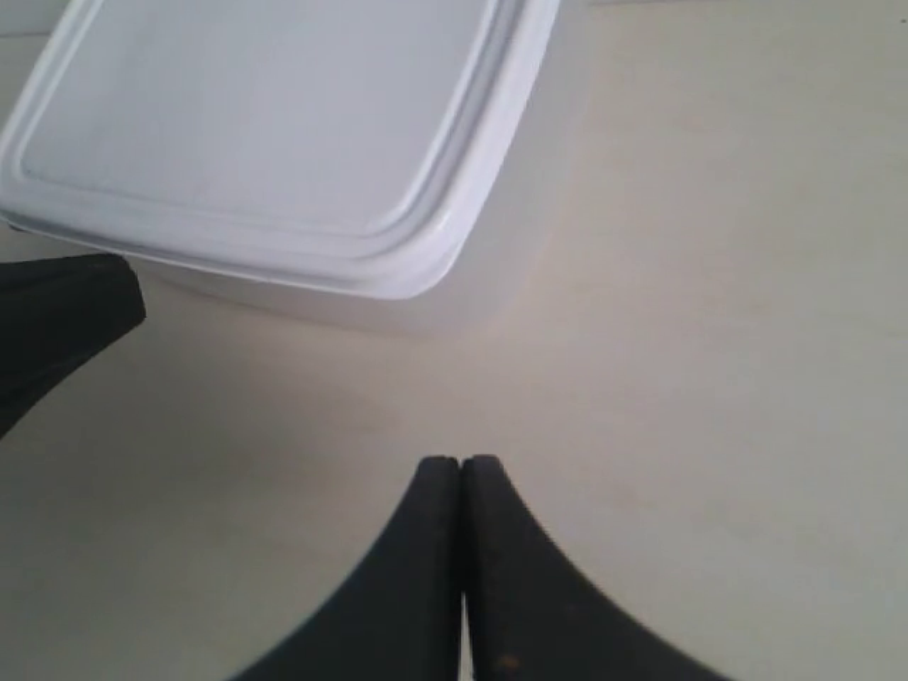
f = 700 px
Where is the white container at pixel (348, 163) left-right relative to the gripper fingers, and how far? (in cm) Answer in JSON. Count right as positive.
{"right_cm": -2.8}
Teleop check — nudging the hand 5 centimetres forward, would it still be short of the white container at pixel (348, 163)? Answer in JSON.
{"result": true}
